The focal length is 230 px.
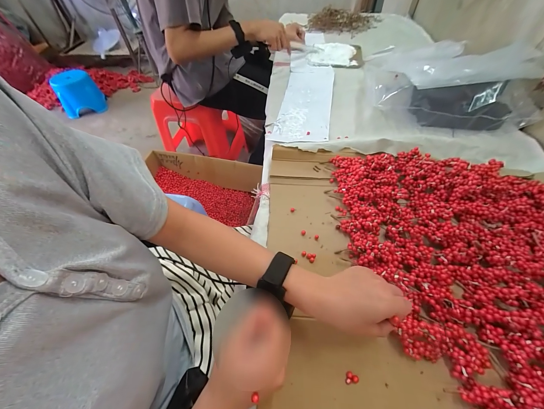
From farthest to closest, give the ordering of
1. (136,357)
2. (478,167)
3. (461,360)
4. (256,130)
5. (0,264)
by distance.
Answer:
(256,130) > (478,167) > (461,360) > (136,357) > (0,264)

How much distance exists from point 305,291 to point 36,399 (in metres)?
0.215

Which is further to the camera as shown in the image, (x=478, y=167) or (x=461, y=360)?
(x=478, y=167)

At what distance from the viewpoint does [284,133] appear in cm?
60.0

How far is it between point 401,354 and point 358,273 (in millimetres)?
133

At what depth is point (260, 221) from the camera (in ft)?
1.451

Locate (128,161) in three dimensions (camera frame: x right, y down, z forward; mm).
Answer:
(-168, -50, 268)

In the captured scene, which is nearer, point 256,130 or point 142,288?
point 142,288

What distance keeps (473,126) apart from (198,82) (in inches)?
34.17

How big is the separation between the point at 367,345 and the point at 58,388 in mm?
321

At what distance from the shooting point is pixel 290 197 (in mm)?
463

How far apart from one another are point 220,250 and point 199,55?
775 millimetres

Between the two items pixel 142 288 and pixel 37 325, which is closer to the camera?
pixel 37 325

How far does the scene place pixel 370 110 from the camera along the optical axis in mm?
612

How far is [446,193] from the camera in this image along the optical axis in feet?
1.399

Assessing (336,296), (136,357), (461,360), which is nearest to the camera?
(136,357)

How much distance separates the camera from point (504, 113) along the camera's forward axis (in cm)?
53.7

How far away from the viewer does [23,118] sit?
0.521 ft

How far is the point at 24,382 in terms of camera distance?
0.120m

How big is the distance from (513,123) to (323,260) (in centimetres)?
58.2

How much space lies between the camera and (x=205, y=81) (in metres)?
0.847

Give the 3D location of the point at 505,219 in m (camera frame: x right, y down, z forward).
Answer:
(0.406, 0.025, 0.397)

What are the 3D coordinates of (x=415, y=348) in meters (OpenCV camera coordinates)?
(0.183, 0.183, 0.291)
